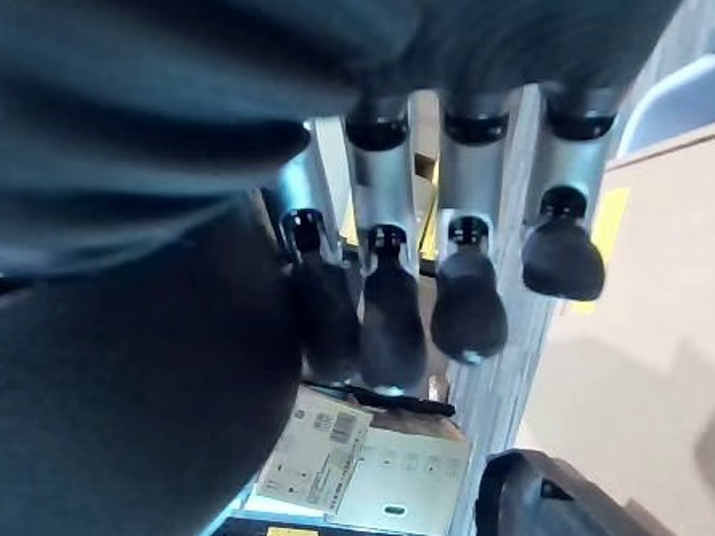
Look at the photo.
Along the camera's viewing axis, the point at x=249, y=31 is 7 centimeters out.
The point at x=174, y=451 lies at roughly 13 centimeters from the camera.
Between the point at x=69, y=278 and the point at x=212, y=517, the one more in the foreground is the point at x=69, y=278.
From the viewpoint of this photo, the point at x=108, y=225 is 7 centimeters away.
